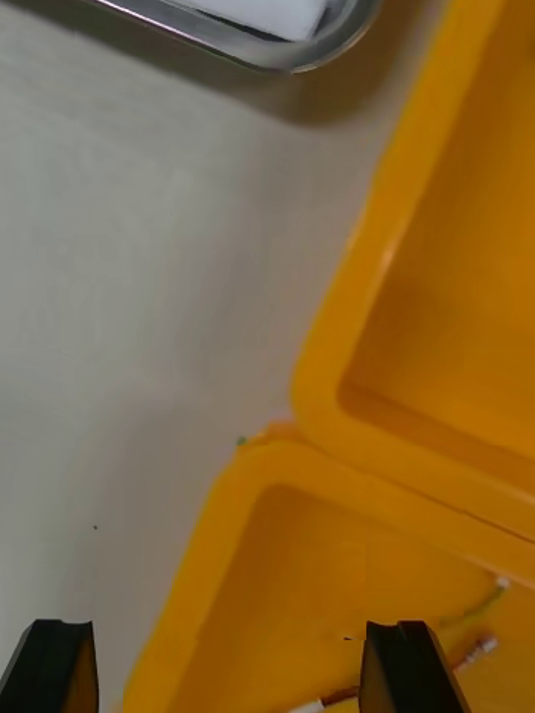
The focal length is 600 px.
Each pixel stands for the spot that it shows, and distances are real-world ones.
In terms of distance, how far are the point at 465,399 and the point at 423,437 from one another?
0.050 m

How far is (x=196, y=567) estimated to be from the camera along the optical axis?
0.210 m

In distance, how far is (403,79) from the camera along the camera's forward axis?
25.9 cm

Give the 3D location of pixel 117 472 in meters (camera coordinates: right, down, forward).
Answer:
(-0.068, 0.053, 0.271)

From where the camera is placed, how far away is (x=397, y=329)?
10.42 inches

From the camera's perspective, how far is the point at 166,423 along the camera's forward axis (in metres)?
0.267

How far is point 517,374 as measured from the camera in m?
0.264

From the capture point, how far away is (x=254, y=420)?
26.9 centimetres

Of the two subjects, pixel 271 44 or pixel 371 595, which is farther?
pixel 371 595

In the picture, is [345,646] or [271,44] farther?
[345,646]

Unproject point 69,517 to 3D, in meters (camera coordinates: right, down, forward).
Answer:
(-0.092, 0.075, 0.275)

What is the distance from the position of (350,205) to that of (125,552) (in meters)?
0.186

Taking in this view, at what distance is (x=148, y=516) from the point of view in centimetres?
27.2

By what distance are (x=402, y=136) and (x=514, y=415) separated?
0.135 meters

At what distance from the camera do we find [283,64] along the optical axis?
24.5cm

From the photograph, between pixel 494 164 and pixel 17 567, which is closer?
pixel 494 164

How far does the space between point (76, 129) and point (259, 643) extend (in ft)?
0.817

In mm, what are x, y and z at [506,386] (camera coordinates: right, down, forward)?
(103, 13, 265)

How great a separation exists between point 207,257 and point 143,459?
0.095 m

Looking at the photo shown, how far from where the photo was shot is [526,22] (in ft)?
0.823
